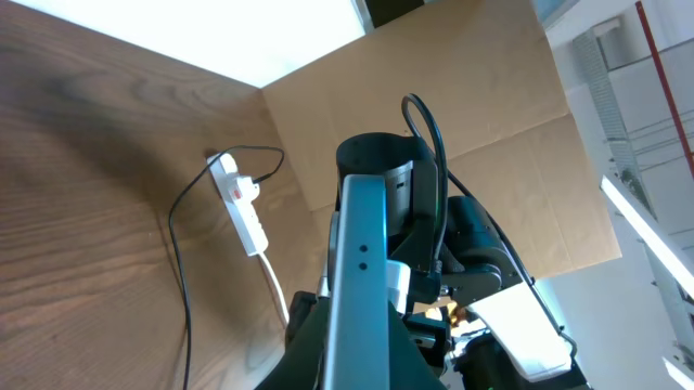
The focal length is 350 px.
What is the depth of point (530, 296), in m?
0.308
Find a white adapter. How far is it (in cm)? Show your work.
Pixel: (240, 191)
Opposite edges: (223, 155), (265, 248)
Apparent size = sqrt((265 - 223)**2 + (248 - 155)**2) = 102 px
Actual size ~ 20.4 cm
Depth = focal length * actual size / apparent size = 350 * 20.4 / 102 = 70.0 cm
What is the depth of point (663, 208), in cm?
315.2
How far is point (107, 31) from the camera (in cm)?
53.7
